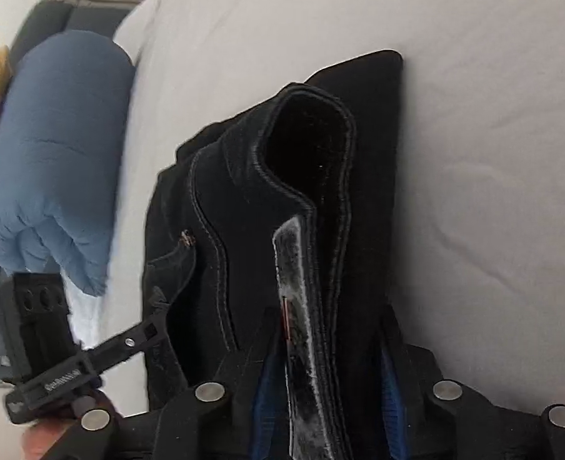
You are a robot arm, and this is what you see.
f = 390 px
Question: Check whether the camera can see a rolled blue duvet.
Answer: Yep.

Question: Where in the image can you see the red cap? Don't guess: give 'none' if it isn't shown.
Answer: none

